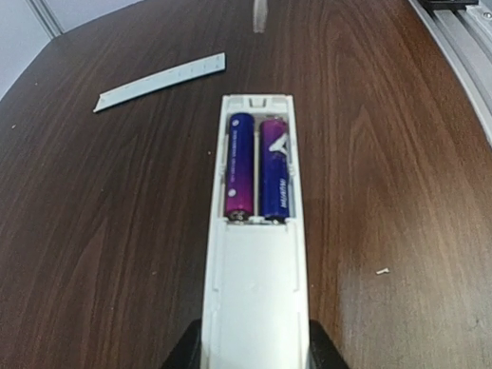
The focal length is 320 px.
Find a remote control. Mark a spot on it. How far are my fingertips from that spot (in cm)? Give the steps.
Where the fingertips would meet: at (254, 334), depth ≈ 9.3 cm
Remote control: at (256, 311), depth ≈ 8.1 cm
Forward = object depth - fingertip depth = 8.1 - 9.3 = -1.2 cm
Right of the fingertips ≈ 0.0 cm
Down from the fingertips ≈ -1.4 cm
Distance = √(forward² + right² + down²) = √((-1.2)² + 0.0² + (-1.4)²) = 1.8 cm
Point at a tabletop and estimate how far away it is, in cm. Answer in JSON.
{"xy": [53, 246], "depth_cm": 21.5}
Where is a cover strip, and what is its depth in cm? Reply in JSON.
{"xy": [159, 82], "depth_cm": 30.9}
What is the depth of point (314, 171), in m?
0.20
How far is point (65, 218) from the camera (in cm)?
23.0
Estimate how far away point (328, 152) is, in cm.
20.1
